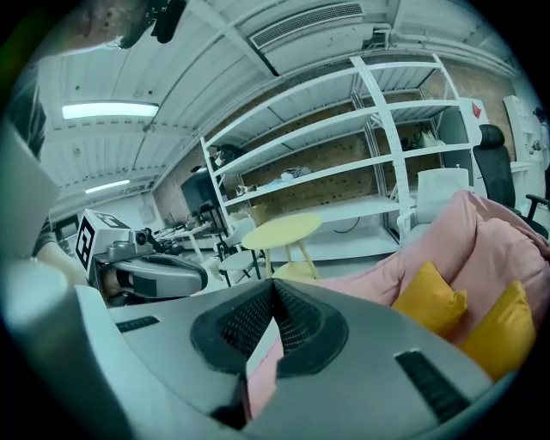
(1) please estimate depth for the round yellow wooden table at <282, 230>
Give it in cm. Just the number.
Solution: 87.9
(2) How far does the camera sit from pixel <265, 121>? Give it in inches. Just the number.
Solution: 56.3
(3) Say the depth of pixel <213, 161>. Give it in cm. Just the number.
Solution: 163.6
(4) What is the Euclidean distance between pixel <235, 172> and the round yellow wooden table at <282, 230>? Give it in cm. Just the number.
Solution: 147.7
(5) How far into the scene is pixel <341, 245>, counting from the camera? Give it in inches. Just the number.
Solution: 56.1
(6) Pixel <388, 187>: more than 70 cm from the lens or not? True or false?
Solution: true
